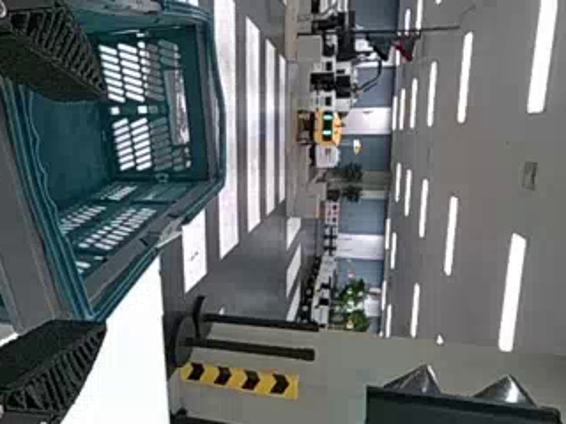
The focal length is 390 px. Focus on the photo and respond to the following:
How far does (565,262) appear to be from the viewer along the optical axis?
311.3cm

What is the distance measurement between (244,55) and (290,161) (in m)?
3.04

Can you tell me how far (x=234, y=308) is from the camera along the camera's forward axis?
378.5 centimetres

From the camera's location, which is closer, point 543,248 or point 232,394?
point 232,394

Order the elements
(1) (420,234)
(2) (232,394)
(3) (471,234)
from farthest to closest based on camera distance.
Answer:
(1) (420,234) > (3) (471,234) > (2) (232,394)

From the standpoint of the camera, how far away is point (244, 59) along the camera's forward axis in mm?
3753

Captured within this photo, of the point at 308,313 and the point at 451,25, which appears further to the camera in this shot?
the point at 308,313

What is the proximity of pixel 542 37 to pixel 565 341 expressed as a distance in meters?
2.57

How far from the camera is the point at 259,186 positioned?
459.8cm

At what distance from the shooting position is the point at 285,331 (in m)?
3.17

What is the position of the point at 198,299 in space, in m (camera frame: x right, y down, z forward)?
(-0.634, 0.657, 2.832)

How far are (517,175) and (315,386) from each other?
302.3cm

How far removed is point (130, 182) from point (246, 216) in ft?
11.73

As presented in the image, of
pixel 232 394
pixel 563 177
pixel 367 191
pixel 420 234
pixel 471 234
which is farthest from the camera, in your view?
pixel 367 191

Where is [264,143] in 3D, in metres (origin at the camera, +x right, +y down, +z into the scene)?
(-0.239, -0.838, 4.718)

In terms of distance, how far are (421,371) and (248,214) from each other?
2.63 meters

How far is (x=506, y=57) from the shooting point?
4427 mm

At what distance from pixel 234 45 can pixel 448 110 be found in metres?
4.70

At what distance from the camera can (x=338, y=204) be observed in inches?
512.24

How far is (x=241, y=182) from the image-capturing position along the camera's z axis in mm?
3796

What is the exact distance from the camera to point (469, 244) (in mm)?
5370

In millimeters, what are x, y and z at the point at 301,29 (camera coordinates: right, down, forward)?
(286, -2952, 6188)

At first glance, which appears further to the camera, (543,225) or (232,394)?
(543,225)
